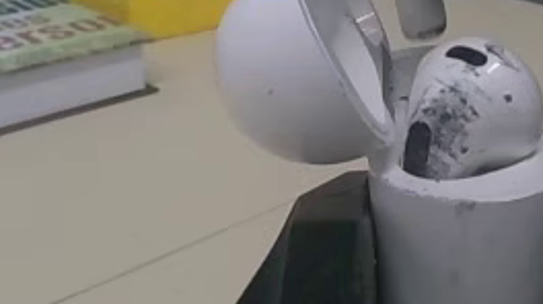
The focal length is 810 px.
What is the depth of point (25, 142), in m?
0.41
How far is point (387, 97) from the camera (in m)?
0.08
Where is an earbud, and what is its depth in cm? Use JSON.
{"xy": [472, 99], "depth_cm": 7.4}
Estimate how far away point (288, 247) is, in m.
0.07
